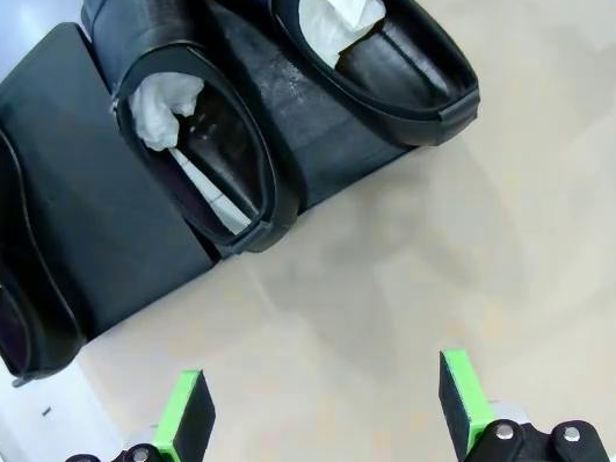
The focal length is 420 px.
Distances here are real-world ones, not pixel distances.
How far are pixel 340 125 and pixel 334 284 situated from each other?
0.144 meters

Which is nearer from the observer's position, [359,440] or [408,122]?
[408,122]

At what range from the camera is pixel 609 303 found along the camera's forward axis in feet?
1.059

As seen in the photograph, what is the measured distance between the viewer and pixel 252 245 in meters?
0.228

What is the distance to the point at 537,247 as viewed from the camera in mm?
336

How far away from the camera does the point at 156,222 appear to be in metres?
0.321

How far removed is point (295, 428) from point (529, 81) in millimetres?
398

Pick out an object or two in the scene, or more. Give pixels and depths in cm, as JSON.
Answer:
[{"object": "white paper stuffing", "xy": [334, 6], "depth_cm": 20.2}]

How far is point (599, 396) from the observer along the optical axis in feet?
1.064

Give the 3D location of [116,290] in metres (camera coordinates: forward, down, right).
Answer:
(0.340, 0.050, -0.167)

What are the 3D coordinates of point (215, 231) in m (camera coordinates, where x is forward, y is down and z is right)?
(0.247, 0.000, -0.055)

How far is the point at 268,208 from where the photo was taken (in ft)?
0.730

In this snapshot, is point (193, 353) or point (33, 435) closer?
point (193, 353)

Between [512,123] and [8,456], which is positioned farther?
[8,456]

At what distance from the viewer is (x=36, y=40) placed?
424 mm

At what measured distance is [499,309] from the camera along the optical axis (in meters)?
0.344

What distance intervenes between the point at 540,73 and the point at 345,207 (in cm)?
22.4

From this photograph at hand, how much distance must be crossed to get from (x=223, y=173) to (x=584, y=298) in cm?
33.1
